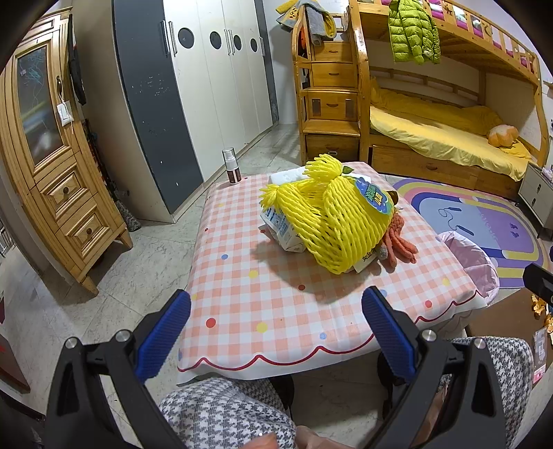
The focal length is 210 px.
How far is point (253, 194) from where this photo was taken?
0.490 meters

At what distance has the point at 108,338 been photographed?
2.098 ft

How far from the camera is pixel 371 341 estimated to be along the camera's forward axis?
0.714 ft

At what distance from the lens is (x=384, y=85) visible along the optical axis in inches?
72.94

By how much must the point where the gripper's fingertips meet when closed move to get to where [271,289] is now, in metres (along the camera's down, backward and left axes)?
(0.043, -0.161, 0.005)

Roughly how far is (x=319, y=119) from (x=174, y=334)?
1.806 metres

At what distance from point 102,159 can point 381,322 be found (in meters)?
1.537

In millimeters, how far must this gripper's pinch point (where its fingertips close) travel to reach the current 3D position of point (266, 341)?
140

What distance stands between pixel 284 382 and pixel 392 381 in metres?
0.305

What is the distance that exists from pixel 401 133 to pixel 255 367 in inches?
57.07

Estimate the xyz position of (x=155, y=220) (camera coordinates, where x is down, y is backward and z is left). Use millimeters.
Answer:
(-85, -1223, 783)

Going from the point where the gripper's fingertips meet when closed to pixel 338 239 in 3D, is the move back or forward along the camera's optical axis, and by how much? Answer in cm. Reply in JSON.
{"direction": "forward", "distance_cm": 9.7}

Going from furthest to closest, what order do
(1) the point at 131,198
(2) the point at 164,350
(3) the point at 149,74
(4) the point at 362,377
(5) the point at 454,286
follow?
(1) the point at 131,198, (3) the point at 149,74, (4) the point at 362,377, (5) the point at 454,286, (2) the point at 164,350

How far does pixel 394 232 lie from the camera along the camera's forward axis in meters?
0.309

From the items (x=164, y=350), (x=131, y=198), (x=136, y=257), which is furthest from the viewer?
(x=131, y=198)

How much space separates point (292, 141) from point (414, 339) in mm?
2197

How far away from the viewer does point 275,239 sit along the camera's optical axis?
0.355 meters

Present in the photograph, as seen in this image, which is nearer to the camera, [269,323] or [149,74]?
[269,323]

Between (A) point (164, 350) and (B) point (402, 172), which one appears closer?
(A) point (164, 350)

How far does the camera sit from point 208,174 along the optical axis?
1.440 m

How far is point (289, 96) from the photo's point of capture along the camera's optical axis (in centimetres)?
237.4

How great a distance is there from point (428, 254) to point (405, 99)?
2.389 m

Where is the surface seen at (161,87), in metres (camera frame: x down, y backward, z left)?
(-0.797, -0.830, 0.621)

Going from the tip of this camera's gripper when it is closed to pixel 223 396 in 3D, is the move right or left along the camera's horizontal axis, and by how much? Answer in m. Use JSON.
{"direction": "left", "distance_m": 0.053}

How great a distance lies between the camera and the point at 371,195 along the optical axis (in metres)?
0.249

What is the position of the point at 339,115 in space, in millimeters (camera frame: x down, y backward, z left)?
(-948, -1468, -512)

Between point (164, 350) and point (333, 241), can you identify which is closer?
point (164, 350)
